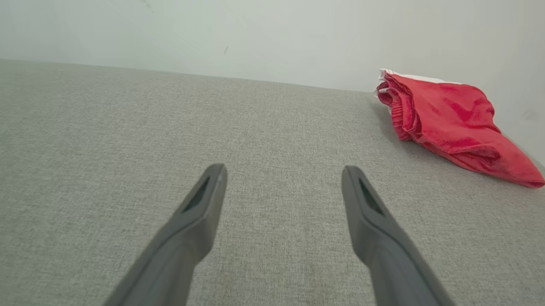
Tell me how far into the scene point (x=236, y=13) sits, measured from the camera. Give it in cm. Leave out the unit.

56.3

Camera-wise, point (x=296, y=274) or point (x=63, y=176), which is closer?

point (x=296, y=274)

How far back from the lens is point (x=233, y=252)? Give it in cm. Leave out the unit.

19.3

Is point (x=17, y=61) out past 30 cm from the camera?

yes

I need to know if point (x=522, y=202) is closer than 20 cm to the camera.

no

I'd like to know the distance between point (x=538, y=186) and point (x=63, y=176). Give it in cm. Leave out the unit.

43.2

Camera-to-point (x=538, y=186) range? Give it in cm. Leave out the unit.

28.1

